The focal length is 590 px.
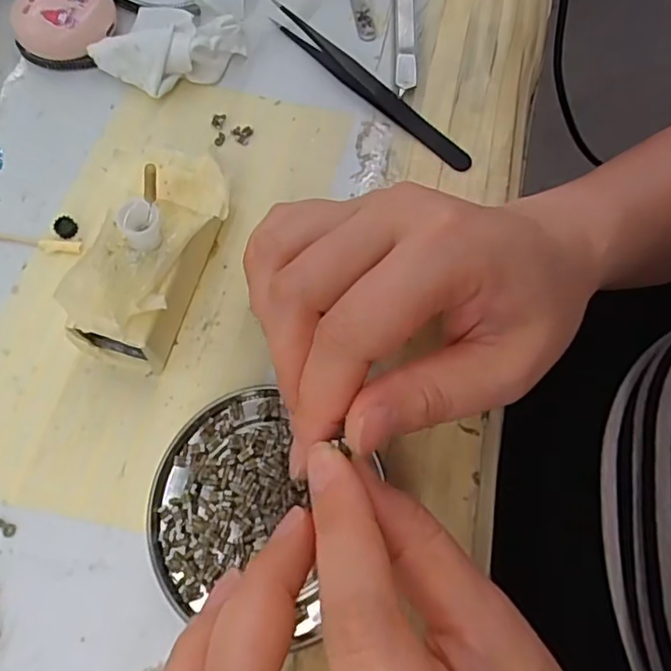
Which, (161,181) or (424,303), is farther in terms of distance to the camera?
(161,181)

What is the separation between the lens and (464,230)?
0.547 feet

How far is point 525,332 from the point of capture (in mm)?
185

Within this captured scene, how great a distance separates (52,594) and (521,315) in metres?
0.177

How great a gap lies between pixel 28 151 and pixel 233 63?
10.6 centimetres

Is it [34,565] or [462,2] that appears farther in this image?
[462,2]

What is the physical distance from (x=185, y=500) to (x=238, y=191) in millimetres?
126

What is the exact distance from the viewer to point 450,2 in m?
0.295

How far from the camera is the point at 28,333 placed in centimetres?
23.5

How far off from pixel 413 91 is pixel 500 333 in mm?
149

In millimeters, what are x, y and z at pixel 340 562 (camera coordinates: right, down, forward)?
(1, 49, 146)

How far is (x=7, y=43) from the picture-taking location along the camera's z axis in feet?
0.900

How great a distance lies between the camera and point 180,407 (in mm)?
231

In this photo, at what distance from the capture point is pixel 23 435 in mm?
225

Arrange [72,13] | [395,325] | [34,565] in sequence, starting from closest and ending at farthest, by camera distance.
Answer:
[395,325]
[34,565]
[72,13]

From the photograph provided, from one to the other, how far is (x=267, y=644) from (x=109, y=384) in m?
0.122

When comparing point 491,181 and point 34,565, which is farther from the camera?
point 491,181

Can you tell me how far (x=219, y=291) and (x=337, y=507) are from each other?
0.390 ft

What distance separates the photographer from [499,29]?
0.289 meters

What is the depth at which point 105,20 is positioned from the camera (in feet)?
0.875

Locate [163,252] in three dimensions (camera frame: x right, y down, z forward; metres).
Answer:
(-0.063, -0.031, 0.213)

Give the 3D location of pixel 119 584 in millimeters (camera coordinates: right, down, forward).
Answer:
(-72, 80, 214)

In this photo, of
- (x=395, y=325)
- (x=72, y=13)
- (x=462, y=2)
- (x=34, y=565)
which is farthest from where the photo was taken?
(x=462, y=2)
